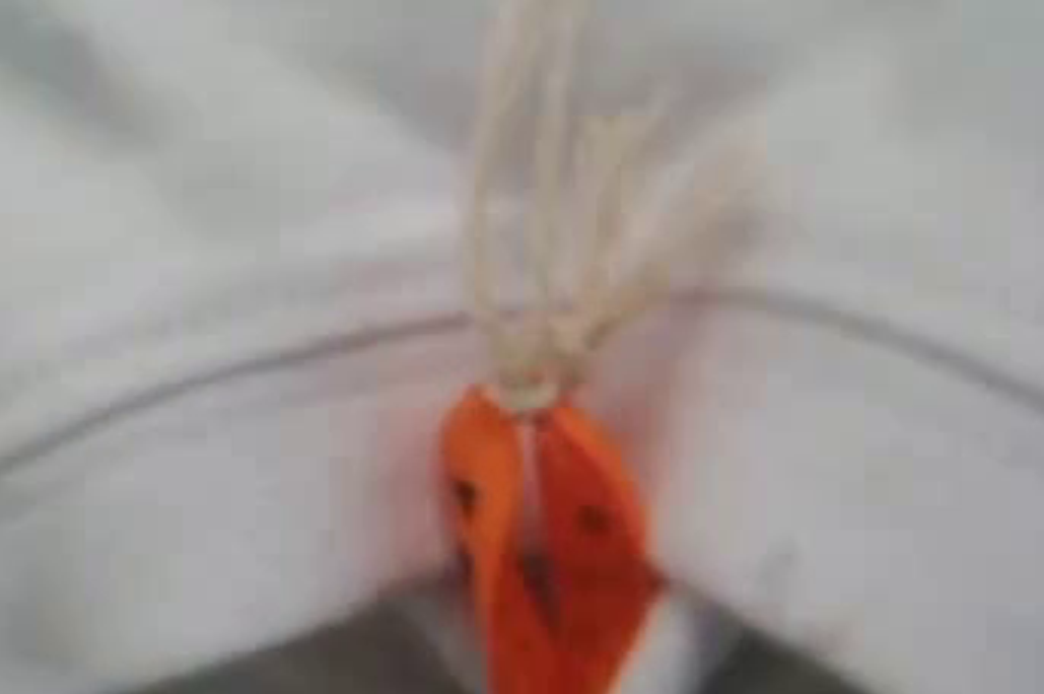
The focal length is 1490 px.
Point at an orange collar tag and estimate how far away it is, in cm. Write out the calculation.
Position in the image: (555, 628)
Edge pixels: (478, 635), (647, 609)
Span in the image = sqrt((647 - 478)**2 + (635 - 609)**2) = 171 px
Actual span ~ 1.2 cm
Distance from the camera = focal length * actual span / span in the image = 1490 * 1.2 / 171 = 10.5 cm
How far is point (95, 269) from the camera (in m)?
0.111
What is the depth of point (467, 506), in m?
0.107
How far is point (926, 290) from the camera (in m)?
0.109
